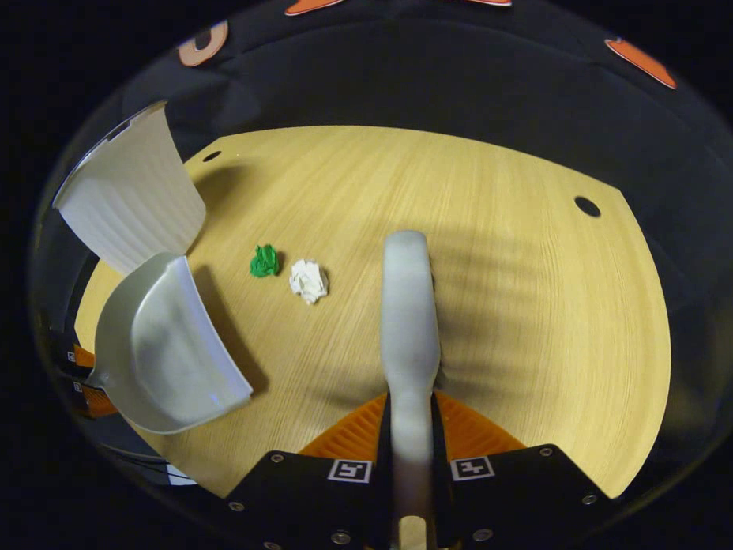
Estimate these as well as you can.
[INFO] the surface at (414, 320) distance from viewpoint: 0.139 m
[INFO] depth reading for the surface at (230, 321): 0.210 m
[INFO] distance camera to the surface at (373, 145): 0.357 m
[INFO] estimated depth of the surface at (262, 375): 0.180 m
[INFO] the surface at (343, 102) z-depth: 0.356 m
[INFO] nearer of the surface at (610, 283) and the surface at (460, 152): The surface at (610, 283)
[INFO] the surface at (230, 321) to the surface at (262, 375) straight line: 0.068 m
